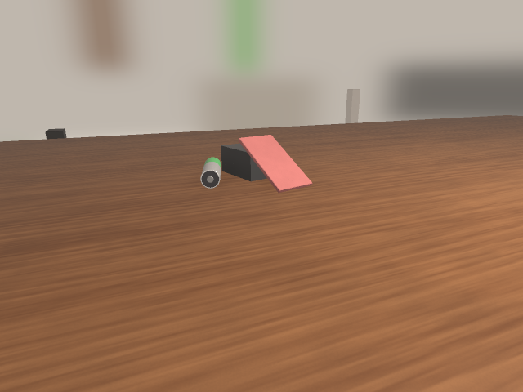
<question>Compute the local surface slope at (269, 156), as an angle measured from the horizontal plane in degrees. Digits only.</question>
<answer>31</answer>
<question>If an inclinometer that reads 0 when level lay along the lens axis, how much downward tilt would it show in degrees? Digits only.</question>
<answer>18</answer>
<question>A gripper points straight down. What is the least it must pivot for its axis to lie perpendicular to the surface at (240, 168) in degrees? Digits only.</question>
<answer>90</answer>
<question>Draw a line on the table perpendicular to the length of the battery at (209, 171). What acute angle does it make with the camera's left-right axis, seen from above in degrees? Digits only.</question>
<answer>5</answer>
